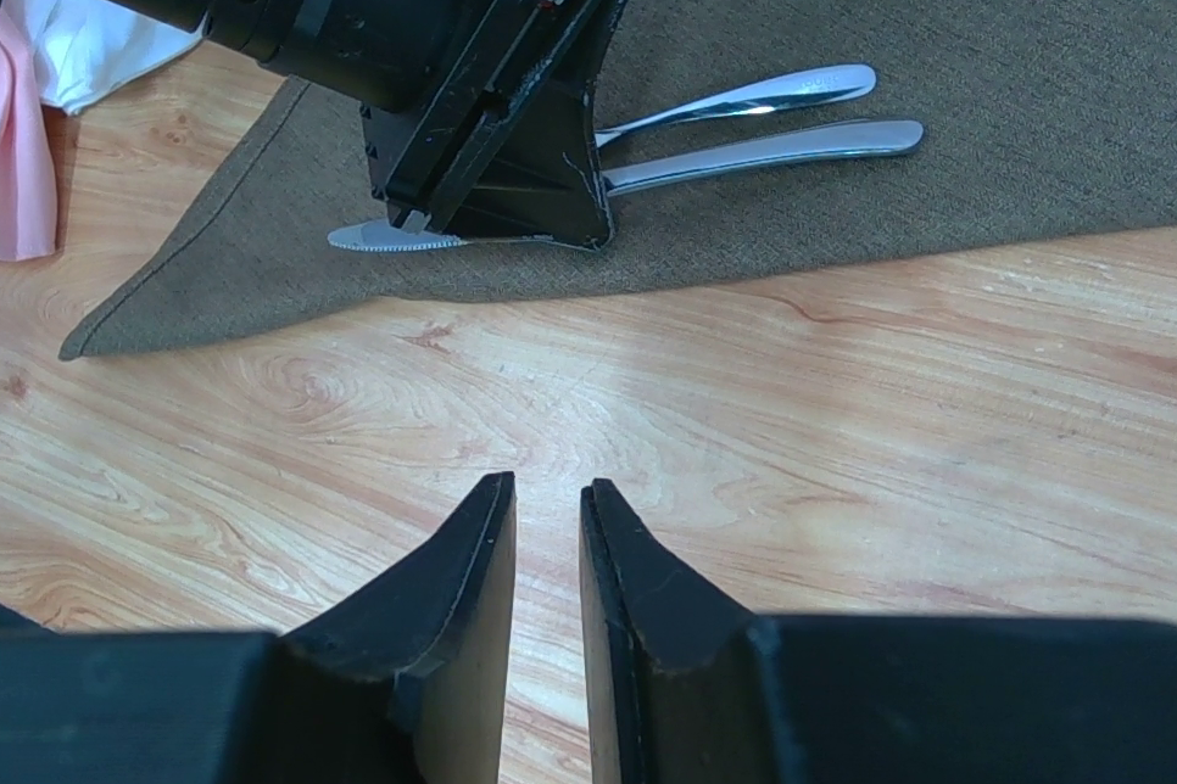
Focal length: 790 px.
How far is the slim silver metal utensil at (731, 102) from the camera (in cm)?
29.5
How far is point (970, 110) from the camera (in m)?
0.276
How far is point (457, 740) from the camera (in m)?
0.072
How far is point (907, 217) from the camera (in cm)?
27.7
